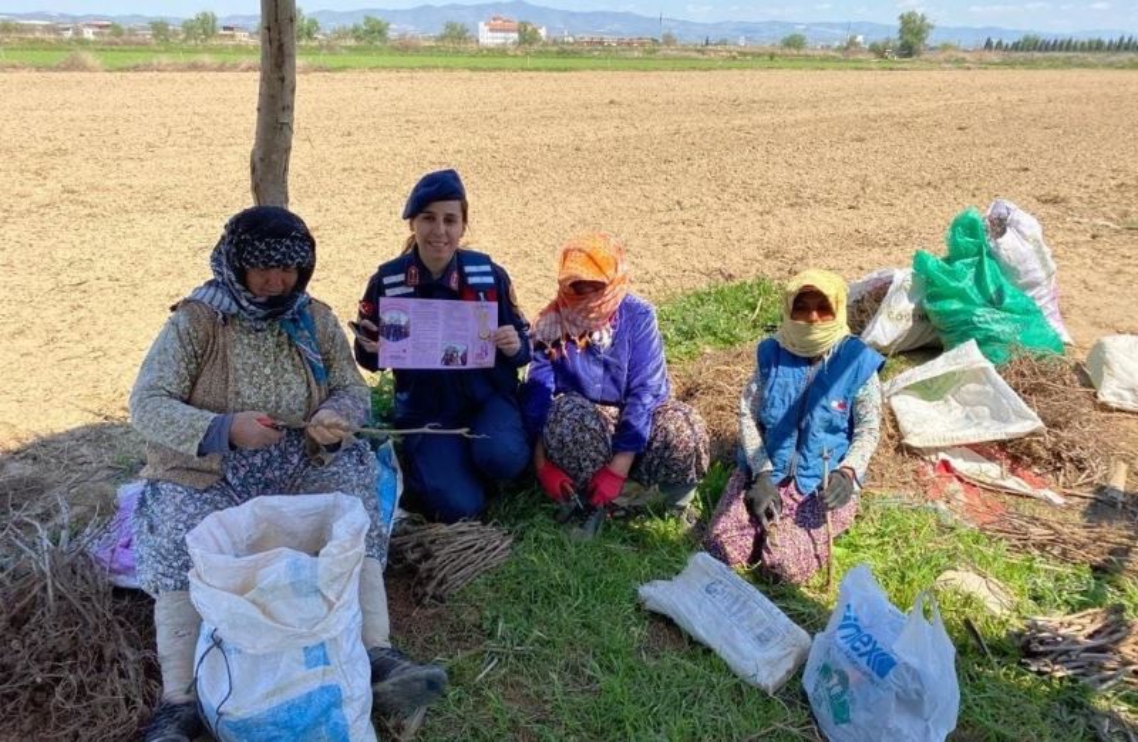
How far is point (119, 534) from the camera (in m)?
2.65
